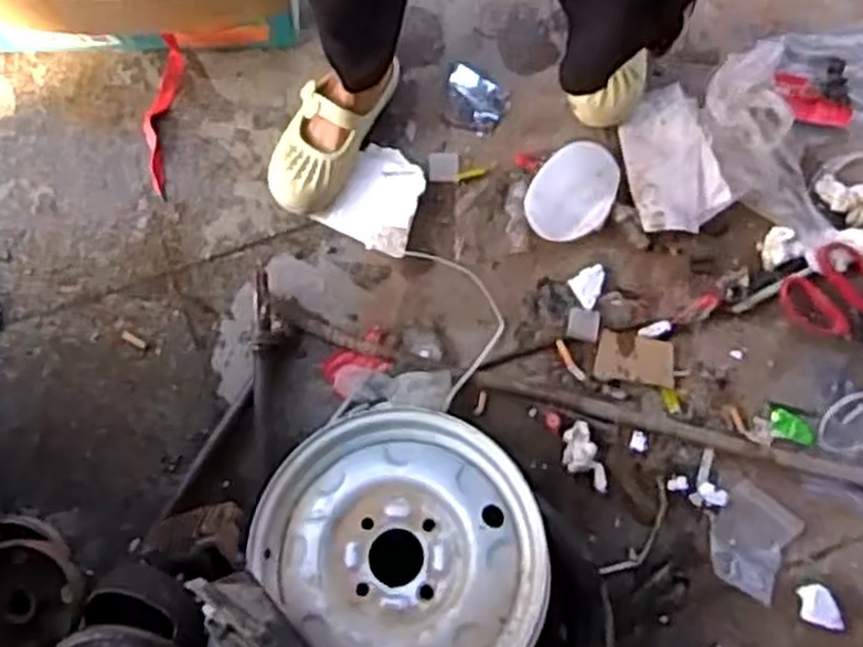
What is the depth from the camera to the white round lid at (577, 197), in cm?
111.6
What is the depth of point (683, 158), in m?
1.109
